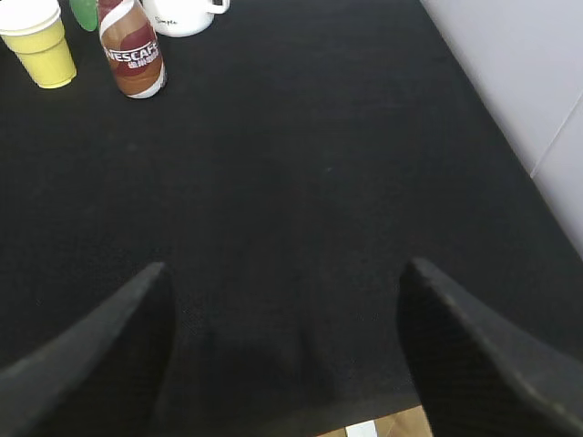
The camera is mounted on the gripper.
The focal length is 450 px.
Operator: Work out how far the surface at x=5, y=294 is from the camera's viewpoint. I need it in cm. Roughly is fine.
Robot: 37
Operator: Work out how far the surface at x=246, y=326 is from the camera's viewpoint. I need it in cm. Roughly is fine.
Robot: 35
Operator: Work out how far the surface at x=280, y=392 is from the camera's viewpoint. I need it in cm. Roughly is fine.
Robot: 32
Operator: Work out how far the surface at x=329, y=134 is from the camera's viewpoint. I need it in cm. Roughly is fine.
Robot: 46
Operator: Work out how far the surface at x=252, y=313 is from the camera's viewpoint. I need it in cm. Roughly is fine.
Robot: 35
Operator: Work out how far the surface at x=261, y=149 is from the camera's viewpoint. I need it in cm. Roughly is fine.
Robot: 45
